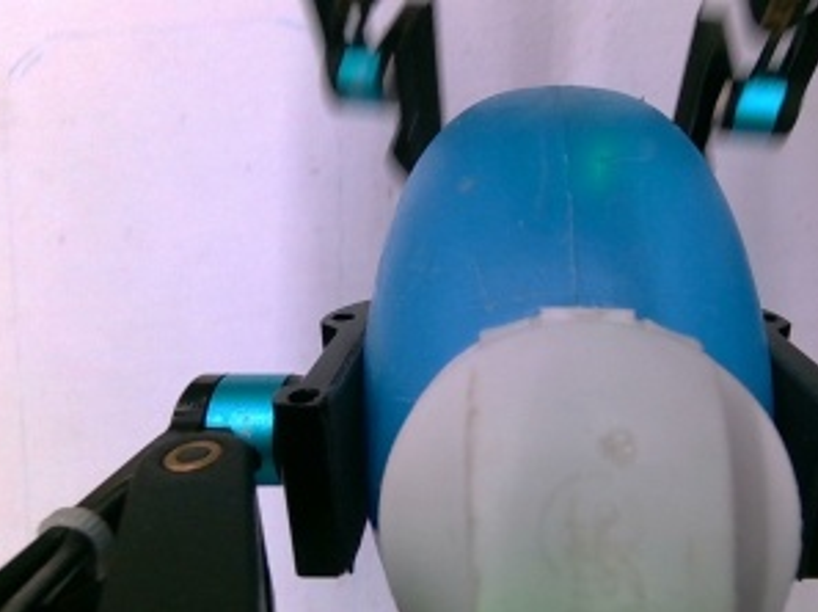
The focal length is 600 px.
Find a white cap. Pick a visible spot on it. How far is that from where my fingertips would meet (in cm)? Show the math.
Where the fingertips would meet: at (547, 370), depth ≈ 11.4 cm
White cap: at (590, 514), depth ≈ 5.6 cm
Ahead = object depth - fingertip depth = 5.6 - 11.4 = -5.8 cm
Right of the fingertips ≈ -0.1 cm
Down from the fingertips ≈ 1.0 cm
Distance = √(ahead² + right² + down²) = √((-5.8)² + (-0.1)² + 1.0²) = 5.9 cm
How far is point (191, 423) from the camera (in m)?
0.083
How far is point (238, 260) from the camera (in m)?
0.300
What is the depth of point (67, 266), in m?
0.308
